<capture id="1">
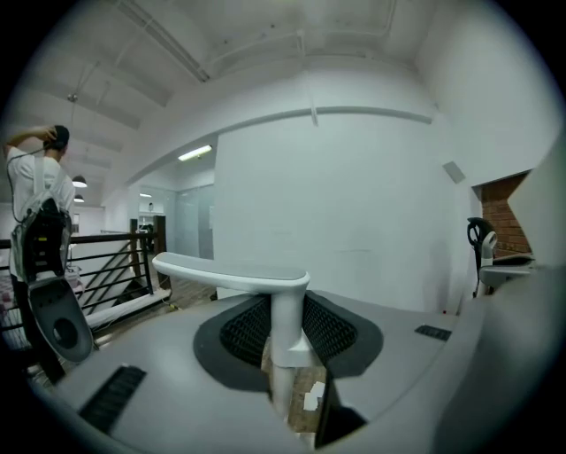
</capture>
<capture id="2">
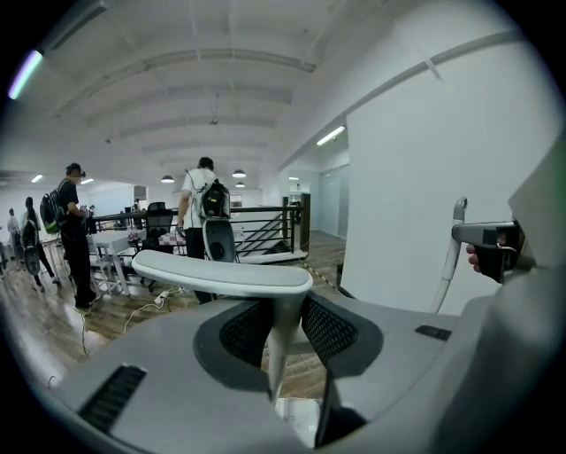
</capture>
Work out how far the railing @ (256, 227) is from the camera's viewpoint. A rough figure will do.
8 ft

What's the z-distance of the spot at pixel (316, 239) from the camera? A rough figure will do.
13 ft

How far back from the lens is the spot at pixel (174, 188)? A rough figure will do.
16 ft

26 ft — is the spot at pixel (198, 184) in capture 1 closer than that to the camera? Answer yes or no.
Yes

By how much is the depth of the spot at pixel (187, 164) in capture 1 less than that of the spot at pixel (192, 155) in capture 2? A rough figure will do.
3 ft

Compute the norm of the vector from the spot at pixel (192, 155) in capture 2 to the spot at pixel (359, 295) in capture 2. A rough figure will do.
21 ft

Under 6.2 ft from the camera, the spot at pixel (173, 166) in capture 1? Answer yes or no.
No

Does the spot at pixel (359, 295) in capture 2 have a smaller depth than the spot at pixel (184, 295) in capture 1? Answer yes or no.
Yes

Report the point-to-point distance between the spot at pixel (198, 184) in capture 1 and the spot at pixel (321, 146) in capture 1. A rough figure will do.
12 ft

